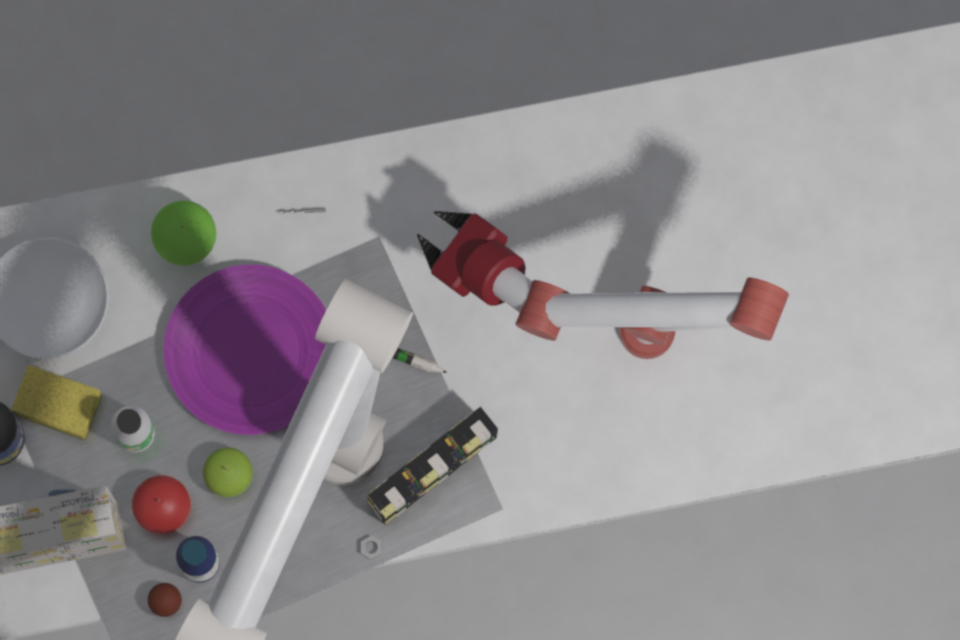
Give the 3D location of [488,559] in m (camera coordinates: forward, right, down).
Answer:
(5.780, 0.012, 0.344)

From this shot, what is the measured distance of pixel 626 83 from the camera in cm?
589.4

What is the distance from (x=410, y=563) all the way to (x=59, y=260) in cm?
92.2

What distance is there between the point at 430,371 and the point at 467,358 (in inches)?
2.04

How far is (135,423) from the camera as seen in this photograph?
493.9 cm

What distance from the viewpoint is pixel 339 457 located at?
4.906 metres

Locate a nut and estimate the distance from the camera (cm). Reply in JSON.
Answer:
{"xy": [374, 554], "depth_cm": 502.2}

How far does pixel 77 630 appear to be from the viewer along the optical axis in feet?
18.879

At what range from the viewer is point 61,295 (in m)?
5.080

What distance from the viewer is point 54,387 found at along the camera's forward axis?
5023mm

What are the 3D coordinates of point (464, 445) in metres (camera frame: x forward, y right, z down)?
(4.966, -0.019, 0.155)

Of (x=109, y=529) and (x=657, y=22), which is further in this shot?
(x=657, y=22)

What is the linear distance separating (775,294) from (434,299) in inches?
24.00

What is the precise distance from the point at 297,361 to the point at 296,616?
0.788 meters

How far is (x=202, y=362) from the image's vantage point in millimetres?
5067

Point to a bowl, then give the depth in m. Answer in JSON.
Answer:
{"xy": [51, 297], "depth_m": 5.079}

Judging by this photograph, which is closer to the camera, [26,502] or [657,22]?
[26,502]

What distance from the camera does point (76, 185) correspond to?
5857 millimetres
